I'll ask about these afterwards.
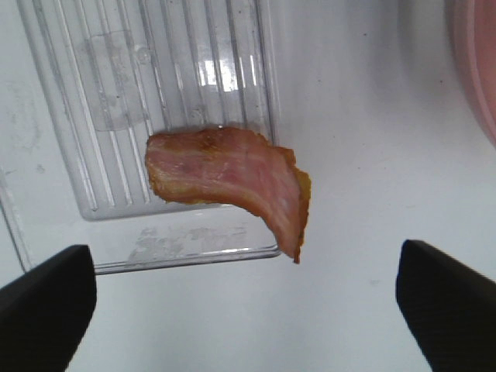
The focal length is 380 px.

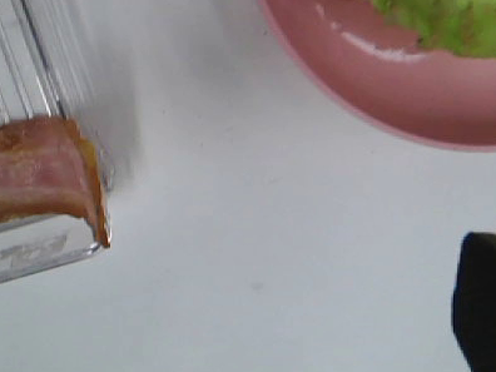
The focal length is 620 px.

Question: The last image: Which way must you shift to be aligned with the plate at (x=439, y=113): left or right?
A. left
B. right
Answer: B. right

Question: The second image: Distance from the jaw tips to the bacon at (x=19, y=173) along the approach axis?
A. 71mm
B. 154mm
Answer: B. 154mm

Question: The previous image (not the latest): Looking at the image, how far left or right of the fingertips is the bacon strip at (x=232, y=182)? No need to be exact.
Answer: left 6mm

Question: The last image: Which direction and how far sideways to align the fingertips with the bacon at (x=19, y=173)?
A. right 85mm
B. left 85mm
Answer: B. left 85mm

